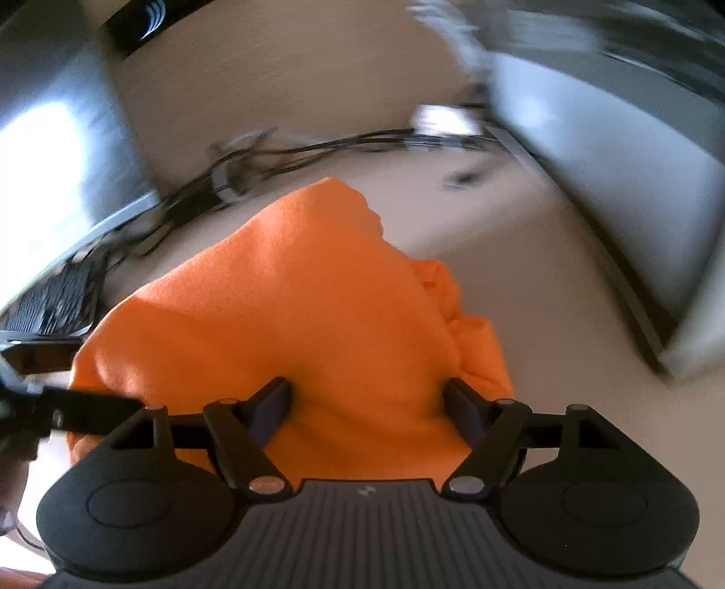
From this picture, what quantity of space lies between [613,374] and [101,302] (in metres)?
0.555

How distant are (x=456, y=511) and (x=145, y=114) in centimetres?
54.9

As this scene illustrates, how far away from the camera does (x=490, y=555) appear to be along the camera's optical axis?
40 mm

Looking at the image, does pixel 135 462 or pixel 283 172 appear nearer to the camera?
pixel 135 462

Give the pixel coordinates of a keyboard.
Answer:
(55, 295)

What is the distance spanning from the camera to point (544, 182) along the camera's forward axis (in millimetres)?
269

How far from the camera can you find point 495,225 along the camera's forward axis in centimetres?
26.3

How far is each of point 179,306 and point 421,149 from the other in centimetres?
35.0

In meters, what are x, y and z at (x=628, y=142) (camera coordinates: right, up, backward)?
(0.137, 0.089, -0.123)

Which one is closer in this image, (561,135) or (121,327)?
(121,327)

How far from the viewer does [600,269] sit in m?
0.199

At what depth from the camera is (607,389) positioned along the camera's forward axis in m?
0.150

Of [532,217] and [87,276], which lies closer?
[532,217]

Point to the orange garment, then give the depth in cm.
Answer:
(290, 300), 13.4 cm

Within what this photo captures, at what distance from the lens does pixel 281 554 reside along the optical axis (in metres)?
0.040

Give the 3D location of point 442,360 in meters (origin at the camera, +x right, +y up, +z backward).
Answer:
(0.030, -0.020, -0.137)

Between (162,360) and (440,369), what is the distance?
4.83 inches

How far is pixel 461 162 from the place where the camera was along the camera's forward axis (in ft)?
1.128

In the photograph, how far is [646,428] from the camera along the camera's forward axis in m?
0.128

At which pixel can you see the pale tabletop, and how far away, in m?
(566,326), 0.184 m
